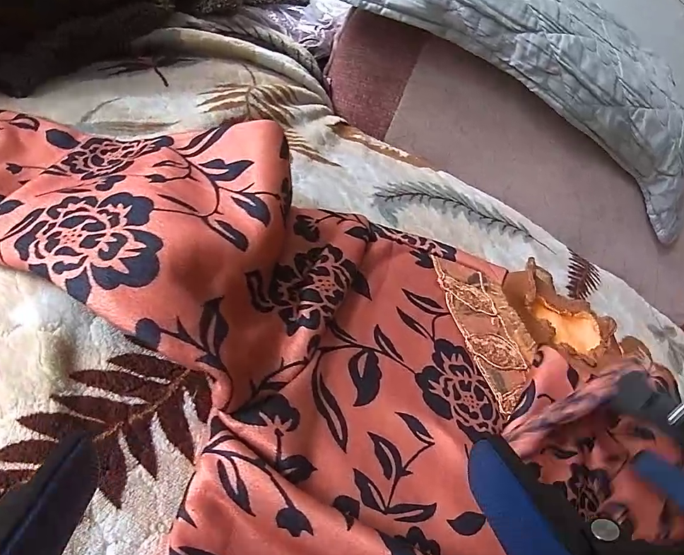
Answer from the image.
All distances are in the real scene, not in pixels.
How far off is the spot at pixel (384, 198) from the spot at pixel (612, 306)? Around 32.3 cm
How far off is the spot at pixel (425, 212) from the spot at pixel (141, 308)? Around 30.1 cm
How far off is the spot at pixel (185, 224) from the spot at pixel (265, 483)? Around 11.2 cm
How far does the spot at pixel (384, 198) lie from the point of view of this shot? Around 38.1 cm
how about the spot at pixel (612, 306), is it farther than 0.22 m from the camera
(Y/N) Y
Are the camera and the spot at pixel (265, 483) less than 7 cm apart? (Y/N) N
